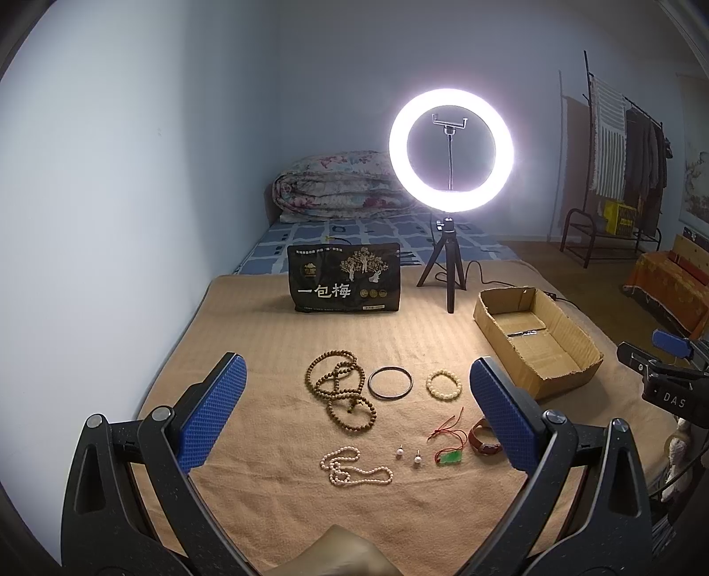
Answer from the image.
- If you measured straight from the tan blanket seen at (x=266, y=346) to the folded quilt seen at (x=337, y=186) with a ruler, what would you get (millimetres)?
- I get 943 mm.
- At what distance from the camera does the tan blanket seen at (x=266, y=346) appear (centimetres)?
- About 48.8 cm from the camera.
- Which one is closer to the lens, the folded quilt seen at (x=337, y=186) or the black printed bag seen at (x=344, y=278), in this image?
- The black printed bag, it seems.
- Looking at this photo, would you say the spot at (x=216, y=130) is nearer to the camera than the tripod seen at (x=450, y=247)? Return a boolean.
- false
